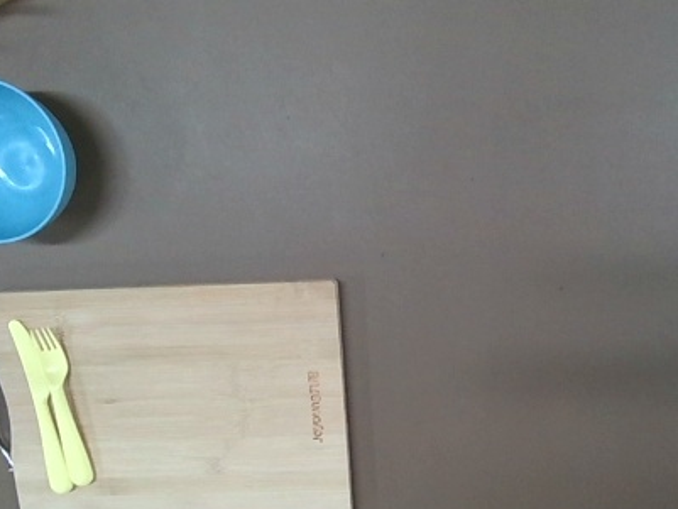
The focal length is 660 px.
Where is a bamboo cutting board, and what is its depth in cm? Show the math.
Pixel: (208, 388)
Edges: (8, 413), (344, 400)
Size in pixels = sqrt((344 - 8)^2 + (413 - 400)^2) = 336 px
True size ≈ 32.8 cm
Distance = focal length * true size / size in pixels = 660 * 32.8 / 336 = 64.4 cm
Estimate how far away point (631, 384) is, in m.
0.622
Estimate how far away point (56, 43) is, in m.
0.572
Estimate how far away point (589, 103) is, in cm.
57.5
